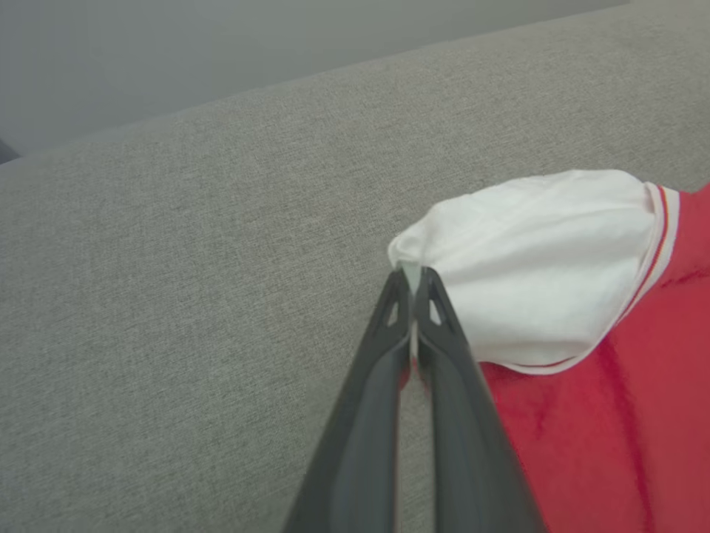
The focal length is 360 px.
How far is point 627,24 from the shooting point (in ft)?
0.999

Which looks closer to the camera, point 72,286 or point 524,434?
point 524,434

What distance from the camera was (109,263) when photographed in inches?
8.47

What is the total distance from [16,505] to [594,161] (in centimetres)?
35.8

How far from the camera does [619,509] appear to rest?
5.61 inches

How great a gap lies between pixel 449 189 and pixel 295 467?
0.168m

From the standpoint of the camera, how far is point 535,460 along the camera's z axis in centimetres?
15.2

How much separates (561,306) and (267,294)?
0.466 feet

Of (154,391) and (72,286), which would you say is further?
(72,286)

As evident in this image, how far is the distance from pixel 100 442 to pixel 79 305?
73 mm

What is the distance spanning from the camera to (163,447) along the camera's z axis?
17.2 centimetres

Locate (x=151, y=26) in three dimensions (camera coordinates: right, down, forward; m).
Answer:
(-0.223, -0.265, 0.406)

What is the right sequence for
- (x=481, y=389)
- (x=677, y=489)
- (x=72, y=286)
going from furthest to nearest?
1. (x=72, y=286)
2. (x=677, y=489)
3. (x=481, y=389)

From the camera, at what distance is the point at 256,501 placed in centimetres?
16.0

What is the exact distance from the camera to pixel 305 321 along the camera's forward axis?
189mm

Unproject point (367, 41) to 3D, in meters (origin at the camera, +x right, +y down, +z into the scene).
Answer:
(0.016, -0.304, 0.473)

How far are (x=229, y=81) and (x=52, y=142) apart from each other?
0.245 meters

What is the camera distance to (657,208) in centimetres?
14.0

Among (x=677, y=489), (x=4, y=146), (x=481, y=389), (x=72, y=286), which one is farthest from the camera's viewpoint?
(x=4, y=146)

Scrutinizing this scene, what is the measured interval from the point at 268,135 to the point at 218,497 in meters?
0.211

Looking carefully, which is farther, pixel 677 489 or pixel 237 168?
pixel 237 168

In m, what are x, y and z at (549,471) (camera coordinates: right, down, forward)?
(0.086, 0.091, 0.150)

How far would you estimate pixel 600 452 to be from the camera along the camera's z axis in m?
0.151
